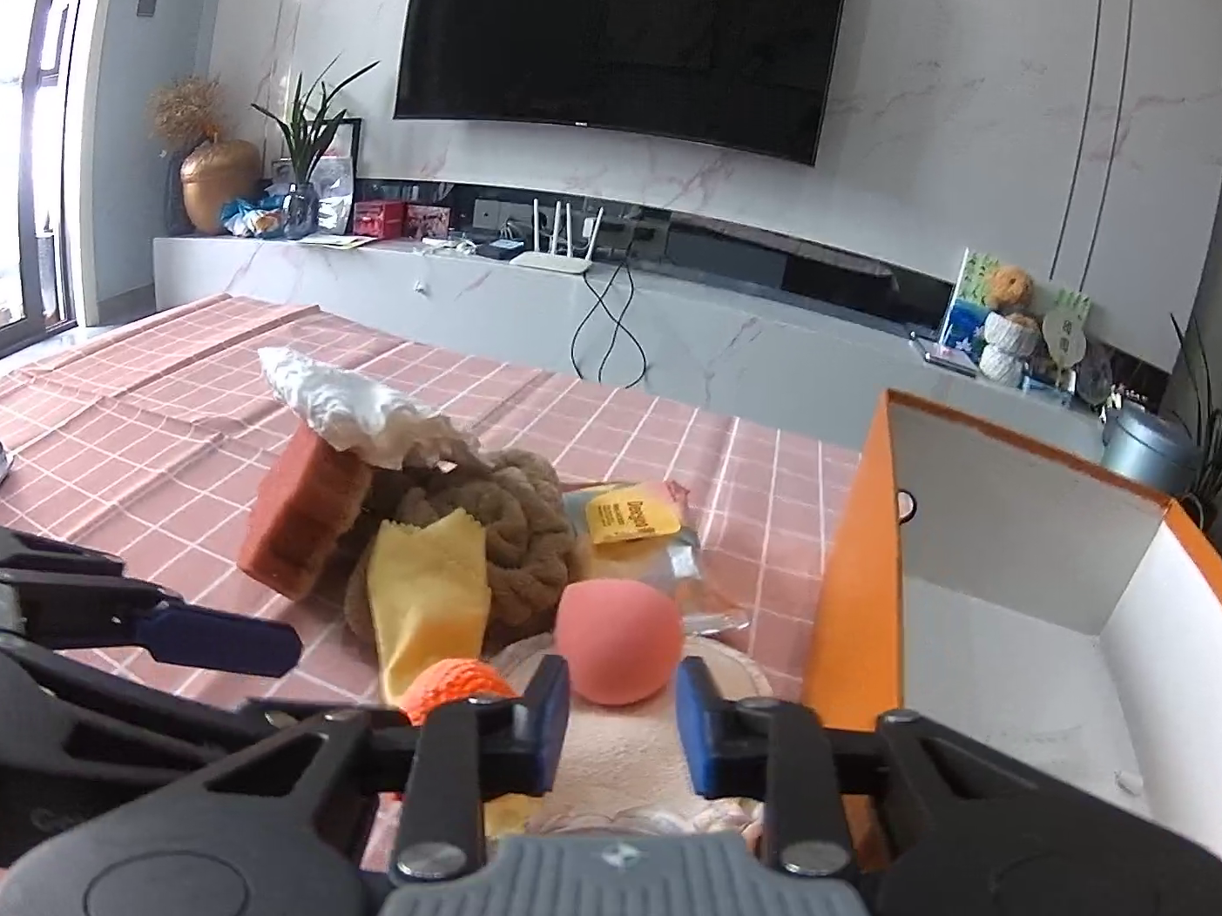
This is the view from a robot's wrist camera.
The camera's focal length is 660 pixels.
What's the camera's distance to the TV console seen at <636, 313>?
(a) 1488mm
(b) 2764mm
(a)

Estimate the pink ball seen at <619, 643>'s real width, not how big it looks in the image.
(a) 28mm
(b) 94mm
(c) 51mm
(c)

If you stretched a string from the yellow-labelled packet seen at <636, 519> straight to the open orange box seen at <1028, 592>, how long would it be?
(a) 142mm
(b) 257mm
(b)

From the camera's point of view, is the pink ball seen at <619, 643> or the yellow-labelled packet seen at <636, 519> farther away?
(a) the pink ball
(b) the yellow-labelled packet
(b)

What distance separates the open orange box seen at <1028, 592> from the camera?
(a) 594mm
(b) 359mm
(b)

